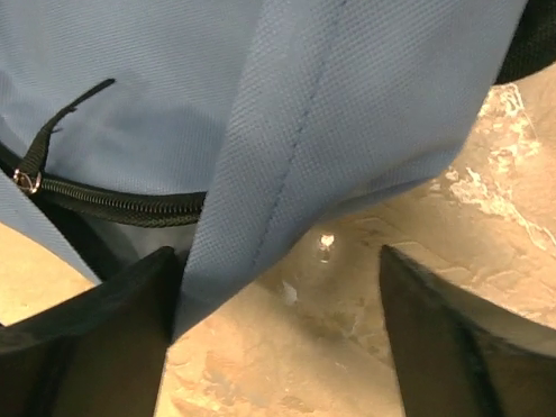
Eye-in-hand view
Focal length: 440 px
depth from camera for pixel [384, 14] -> 94 mm
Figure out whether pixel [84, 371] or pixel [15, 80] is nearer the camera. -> pixel [84, 371]
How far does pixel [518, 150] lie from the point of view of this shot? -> 153 mm
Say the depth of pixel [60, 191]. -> 166 mm
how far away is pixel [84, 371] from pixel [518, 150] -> 149 mm
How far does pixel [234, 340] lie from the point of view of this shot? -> 195 mm
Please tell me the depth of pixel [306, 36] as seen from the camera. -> 94 mm
